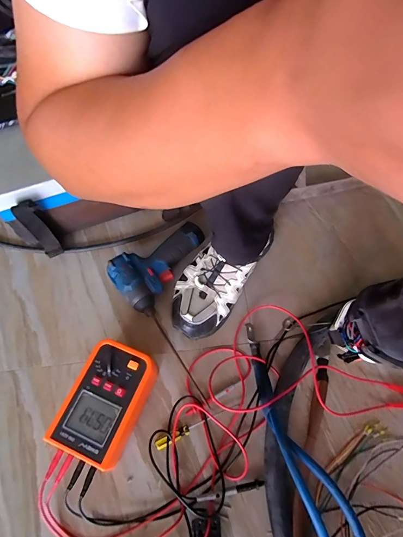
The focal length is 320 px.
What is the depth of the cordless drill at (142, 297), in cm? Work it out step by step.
Edges: (107, 272), (206, 402)
True size ≈ 28.5 cm
Size in the image = √((206 - 107)² + (402 - 272)²) = 163 px
Distance = focal length × true size / size in the image = 320 × 28.5 / 163 = 56.0 cm
